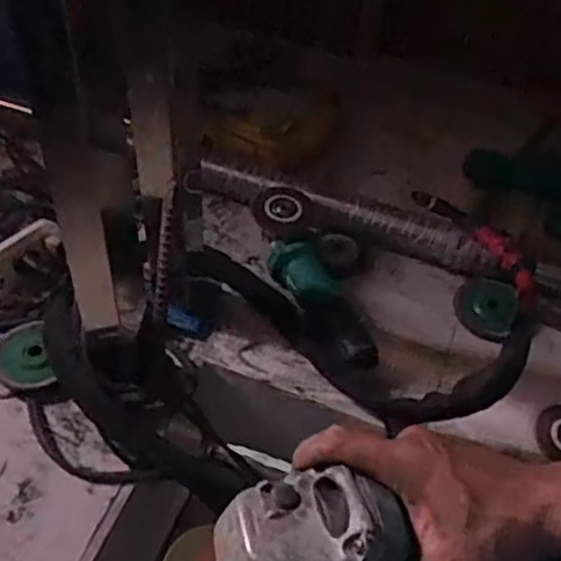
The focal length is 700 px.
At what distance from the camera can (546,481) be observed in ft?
1.277

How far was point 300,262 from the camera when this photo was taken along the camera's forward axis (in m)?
0.943

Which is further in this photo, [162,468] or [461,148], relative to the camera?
[461,148]

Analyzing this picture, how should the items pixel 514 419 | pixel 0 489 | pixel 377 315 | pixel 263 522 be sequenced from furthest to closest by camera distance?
1. pixel 377 315
2. pixel 514 419
3. pixel 0 489
4. pixel 263 522

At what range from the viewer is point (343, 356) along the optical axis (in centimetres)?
86.1

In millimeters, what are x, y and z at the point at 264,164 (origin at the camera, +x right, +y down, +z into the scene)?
(-25, -184, 1100)

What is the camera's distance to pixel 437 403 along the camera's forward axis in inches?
30.49

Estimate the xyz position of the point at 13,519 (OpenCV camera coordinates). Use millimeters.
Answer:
(-277, 248, 732)

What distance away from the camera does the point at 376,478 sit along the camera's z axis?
0.395m

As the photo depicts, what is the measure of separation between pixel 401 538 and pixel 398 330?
580 millimetres

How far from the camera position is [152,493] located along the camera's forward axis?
0.774m

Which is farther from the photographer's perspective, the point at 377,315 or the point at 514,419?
the point at 377,315

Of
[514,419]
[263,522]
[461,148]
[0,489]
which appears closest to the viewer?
[263,522]

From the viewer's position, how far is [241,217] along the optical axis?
1.085 metres

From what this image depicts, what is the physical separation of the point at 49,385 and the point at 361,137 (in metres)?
0.711

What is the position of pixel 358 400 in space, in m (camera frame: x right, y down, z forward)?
(0.095, 0.145, 0.844)

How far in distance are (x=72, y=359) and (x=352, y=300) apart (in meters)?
0.375

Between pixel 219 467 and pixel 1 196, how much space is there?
563 mm

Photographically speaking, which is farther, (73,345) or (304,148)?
(304,148)

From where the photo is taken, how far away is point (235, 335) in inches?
35.79

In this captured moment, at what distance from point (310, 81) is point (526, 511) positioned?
95.9 centimetres

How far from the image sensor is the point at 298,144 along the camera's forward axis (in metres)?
1.295

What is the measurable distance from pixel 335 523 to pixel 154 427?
0.457 meters
